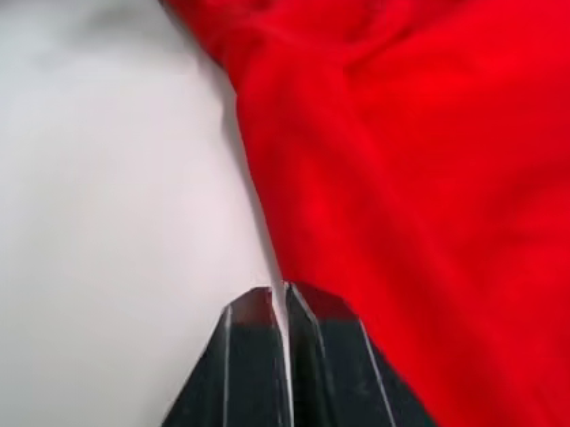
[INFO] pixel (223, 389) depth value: 65 mm
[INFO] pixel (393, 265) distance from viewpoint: 151 mm
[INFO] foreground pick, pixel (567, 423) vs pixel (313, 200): pixel (567, 423)
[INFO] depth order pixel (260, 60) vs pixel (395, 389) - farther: pixel (260, 60)
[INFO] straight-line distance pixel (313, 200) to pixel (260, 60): 66 mm
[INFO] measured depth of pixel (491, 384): 131 mm
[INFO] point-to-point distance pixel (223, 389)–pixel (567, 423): 106 mm
